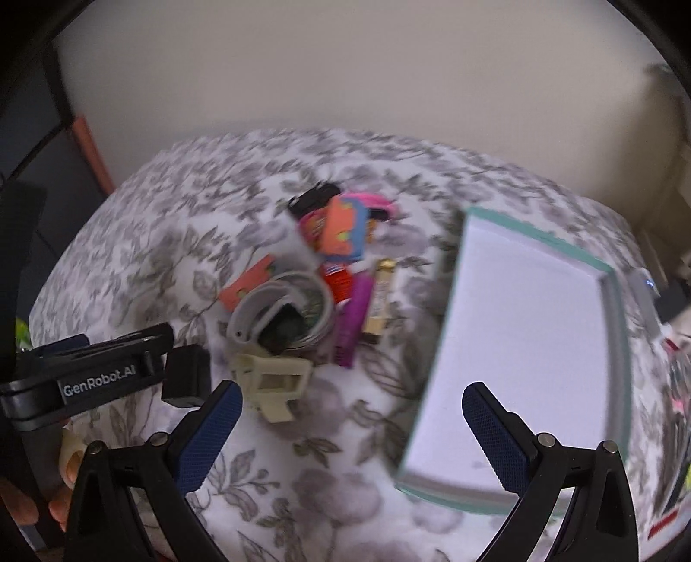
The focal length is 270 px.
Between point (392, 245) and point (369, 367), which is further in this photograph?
point (392, 245)

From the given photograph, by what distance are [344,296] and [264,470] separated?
0.526ft

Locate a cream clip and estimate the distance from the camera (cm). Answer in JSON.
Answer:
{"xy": [272, 381], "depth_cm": 18.6}

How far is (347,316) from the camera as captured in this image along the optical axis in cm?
21.5

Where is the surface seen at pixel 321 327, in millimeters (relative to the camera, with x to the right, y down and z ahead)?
(-22, 17, 202)

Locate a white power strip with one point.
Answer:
(646, 298)

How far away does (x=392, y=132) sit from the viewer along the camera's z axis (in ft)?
1.430

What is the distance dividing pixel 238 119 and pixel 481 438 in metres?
0.745

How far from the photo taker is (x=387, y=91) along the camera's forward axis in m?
0.372

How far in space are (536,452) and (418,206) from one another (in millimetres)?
307

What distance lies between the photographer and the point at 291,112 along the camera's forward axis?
1.519ft

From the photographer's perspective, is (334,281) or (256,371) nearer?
(256,371)

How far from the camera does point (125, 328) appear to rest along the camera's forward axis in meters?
0.244

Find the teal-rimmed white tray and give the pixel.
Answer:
(613, 303)

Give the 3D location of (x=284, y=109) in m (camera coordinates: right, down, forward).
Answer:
(-0.145, -0.432, 0.460)

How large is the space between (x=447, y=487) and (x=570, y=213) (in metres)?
0.439

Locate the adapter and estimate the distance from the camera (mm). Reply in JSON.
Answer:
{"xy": [186, 376], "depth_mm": 186}

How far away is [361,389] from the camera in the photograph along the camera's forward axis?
8.07 inches

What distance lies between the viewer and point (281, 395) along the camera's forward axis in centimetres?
18.7

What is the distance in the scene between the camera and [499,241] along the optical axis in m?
0.275

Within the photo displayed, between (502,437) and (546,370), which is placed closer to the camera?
(502,437)
